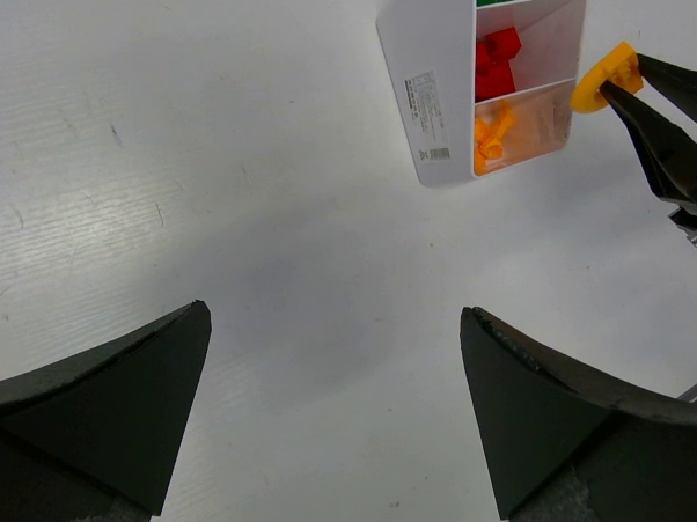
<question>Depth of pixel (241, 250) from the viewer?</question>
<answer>around 0.328m</answer>
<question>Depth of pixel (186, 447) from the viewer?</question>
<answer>around 0.321m</answer>
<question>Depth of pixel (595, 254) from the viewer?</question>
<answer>around 0.456m</answer>
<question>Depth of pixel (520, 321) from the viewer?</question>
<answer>around 0.424m</answer>
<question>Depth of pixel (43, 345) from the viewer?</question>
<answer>around 0.286m</answer>
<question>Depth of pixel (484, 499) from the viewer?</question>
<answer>around 0.419m</answer>
